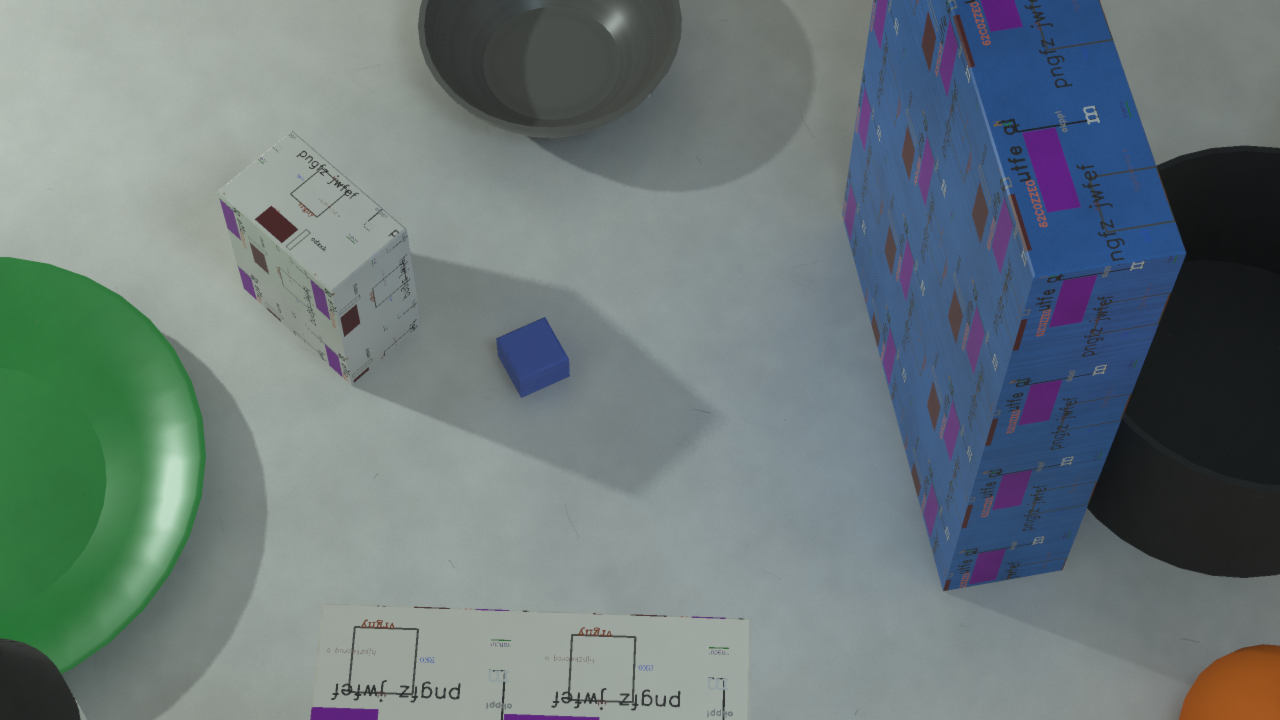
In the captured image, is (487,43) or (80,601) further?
(487,43)

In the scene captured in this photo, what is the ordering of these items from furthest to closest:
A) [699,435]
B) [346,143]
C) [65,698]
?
[346,143], [699,435], [65,698]

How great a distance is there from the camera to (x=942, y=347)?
3.347 feet

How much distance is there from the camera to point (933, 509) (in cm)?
109.3

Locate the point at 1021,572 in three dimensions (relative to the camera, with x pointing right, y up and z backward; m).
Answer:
(0.169, -0.094, -1.100)

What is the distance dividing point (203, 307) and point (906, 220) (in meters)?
0.34

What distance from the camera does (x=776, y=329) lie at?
3.823 feet

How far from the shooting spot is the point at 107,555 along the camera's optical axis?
43.31 inches

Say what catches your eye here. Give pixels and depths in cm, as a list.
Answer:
- box (321, 256): 108.1 cm
- block (533, 357): 113.6 cm

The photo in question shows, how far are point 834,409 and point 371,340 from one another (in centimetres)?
21.5

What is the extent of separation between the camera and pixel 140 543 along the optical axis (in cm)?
109.7

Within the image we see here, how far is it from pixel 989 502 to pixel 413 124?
36.5 centimetres

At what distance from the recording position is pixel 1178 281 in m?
1.17

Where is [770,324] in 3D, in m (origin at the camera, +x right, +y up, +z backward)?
(0.061, 0.017, -1.167)

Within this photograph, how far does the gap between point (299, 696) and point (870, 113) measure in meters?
0.36

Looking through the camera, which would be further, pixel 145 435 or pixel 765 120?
pixel 765 120

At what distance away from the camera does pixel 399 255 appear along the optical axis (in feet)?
3.61

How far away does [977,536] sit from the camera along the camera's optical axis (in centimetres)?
105.4
